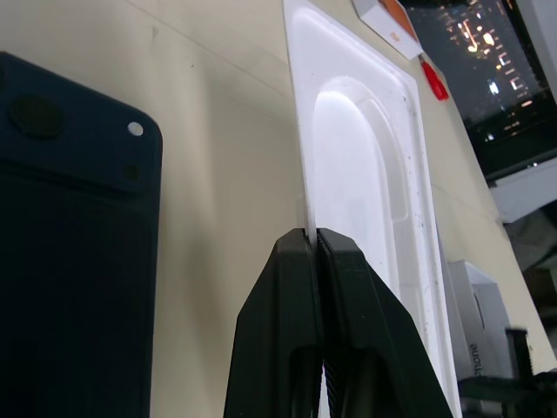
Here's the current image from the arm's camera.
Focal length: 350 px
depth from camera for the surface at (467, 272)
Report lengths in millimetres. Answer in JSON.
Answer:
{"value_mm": 339}
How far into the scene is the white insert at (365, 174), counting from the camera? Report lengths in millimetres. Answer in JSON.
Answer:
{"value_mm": 157}
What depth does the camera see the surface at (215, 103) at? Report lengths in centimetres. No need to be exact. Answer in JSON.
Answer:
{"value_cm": 21}
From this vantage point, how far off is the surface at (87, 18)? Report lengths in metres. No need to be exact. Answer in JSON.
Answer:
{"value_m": 0.17}
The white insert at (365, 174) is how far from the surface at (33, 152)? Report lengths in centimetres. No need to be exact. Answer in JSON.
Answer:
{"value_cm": 13}
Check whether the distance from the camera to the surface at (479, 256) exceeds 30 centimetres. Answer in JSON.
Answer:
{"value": true}
